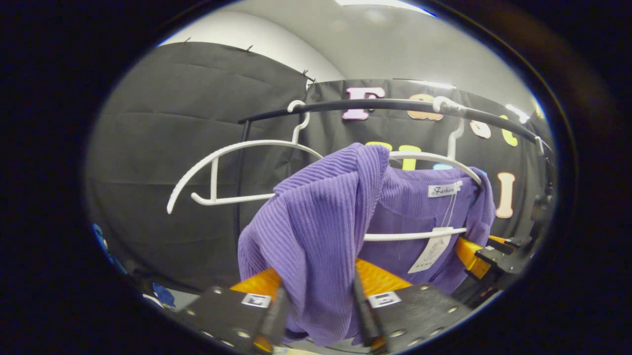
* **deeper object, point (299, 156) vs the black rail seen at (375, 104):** point (299, 156)
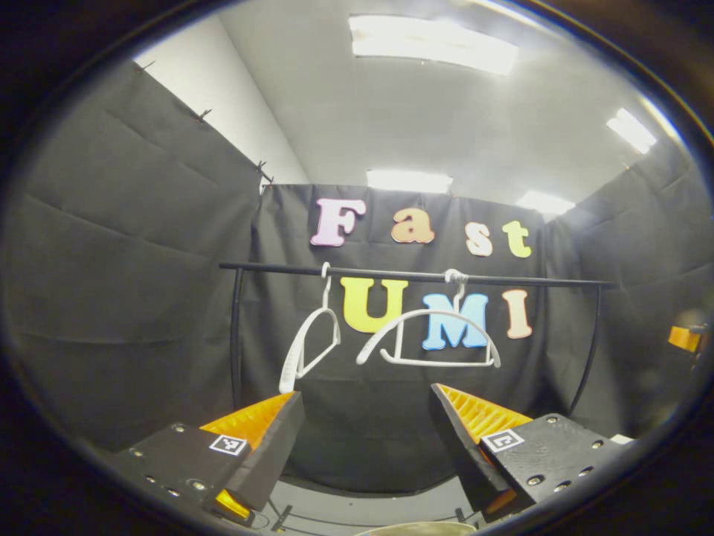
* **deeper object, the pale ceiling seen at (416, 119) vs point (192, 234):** the pale ceiling seen at (416, 119)
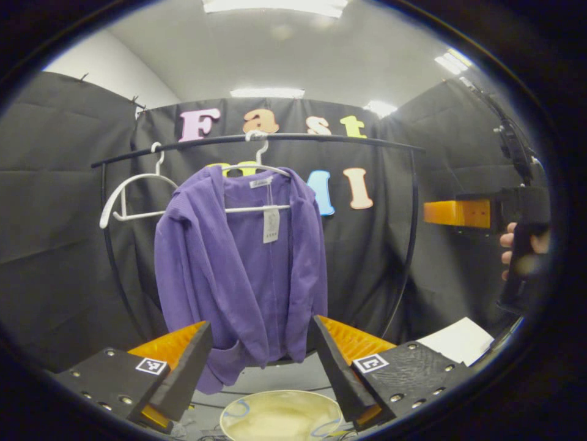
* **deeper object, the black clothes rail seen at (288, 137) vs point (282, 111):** point (282, 111)
